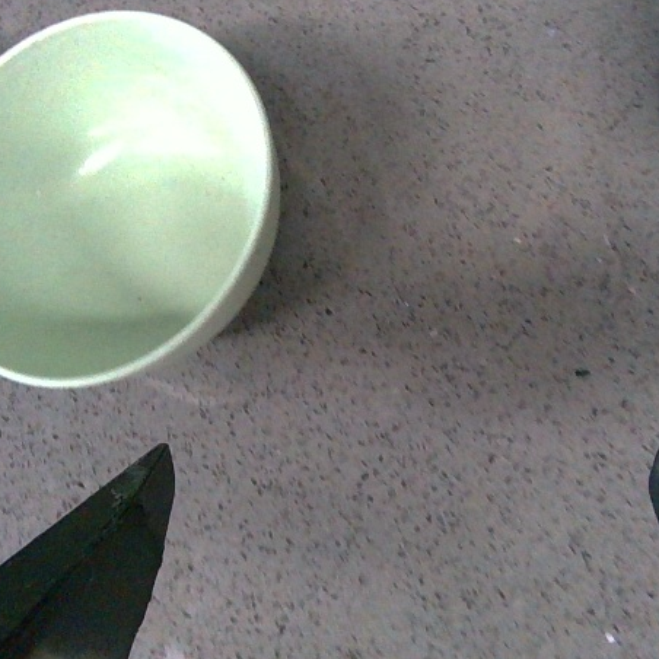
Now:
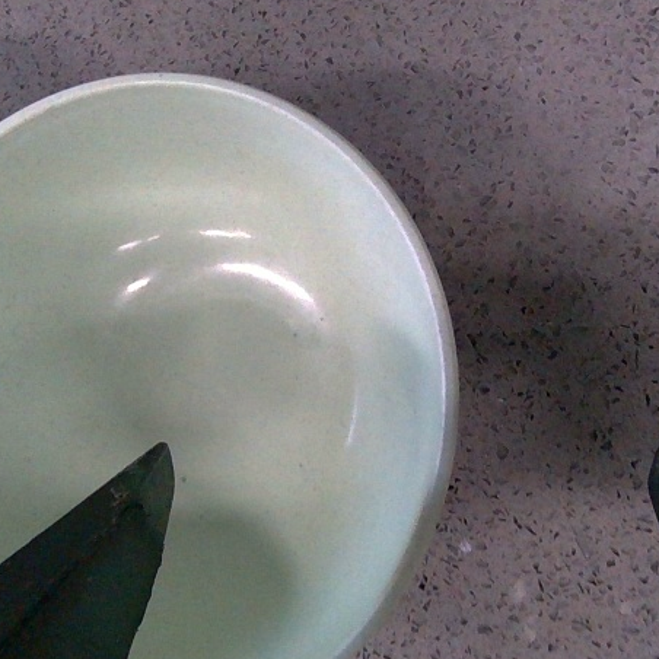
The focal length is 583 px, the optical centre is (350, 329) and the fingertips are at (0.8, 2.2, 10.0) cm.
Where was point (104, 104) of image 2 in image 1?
[67, 37]
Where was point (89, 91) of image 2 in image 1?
[57, 29]
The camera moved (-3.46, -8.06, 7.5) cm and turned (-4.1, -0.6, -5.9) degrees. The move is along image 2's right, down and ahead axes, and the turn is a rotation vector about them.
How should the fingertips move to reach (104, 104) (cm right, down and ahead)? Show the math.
In image 1: (67, 37)
Lens distortion: small
Without the rotation = (67, 37) rotated by (4.1, 0.6, 5.9) degrees = (98, -44)
Parallax in y = -44 − 104 = -148 px
Pixels from centre = -44 − 329 = -373 px
Depth = (focal length × move down − pixels from centre × move ahead) / parallax = (583 × (-8.06) − (-373) × 7.5) / (-148) = (-4698.98 − (-2797.5)) / (-148) = -1901.48 / (-148) = 12.8 cm
Right of the camera = (x − centre x) × depth / focal length = (104 − 350) × 12.8 / 583 = -5.4 cm
Down from the camera = (y − centre y) × depth / focal length = (104 − 329) × 12.8 / 583 = -4.9 cm
From the fingertips = (right, down, depth) − fingertips = (-5.4, -4.9, 12.8) − (0.8, 2.2, 10.0) = (-6.2, -7.1, 2.8) cm
Between the fingers? no
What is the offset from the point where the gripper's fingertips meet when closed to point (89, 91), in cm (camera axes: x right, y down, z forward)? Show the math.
In image 1: (57, 29)
Lens distortion: small
Without the rotation = (57, 29) rotated by (4.1, 0.6, 5.9) degrees = (88, -54)
Parallax in y = -54 − 91 = -145 px
Pixels from centre = -54 − 329 = -383 px
Depth = (focal length × move down − pixels from centre × move ahead) / parallax = (583 × (-8.06) − (-383) × 7.5) / (-145) = (-4698.98 − (-2872.5)) / (-145) = -1826.48 / (-145) = 12.6 cm
Right of the camera = (x − centre x) × depth / focal length = (89 − 350) × 12.6 / 583 = -5.6 cm
Down from the camera = (y − centre y) × depth / focal length = (91 − 329) × 12.6 / 583 = -5.1 cm
From the fingertips = (right, down, depth) − fingertips = (-5.6, -5.1, 12.6) − (0.8, 2.2, 10.0) = (-6.4, -7.3, 2.6) cm
Between the fingers? no
